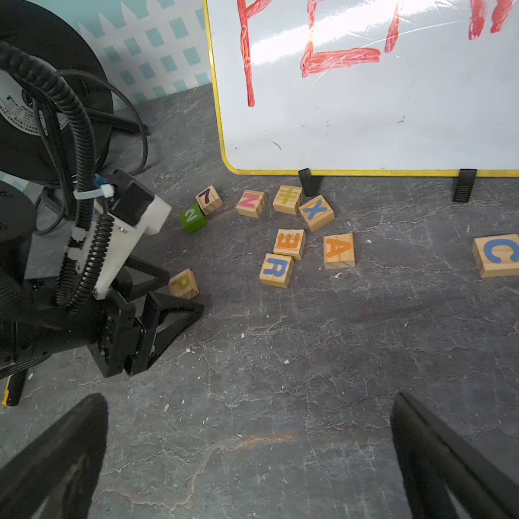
Question: Annotating this image, I draw a line starting at the light-wood letter block at (500, 254) and ending at the gripper. Does it head left or right?
[1] left
[2] right
Answer: 1

Question: If the image were cropped to keep only x < width / 2, would the part of the whiteboard at (390, 87) be cut out?
[1] no
[2] yes
Answer: 2

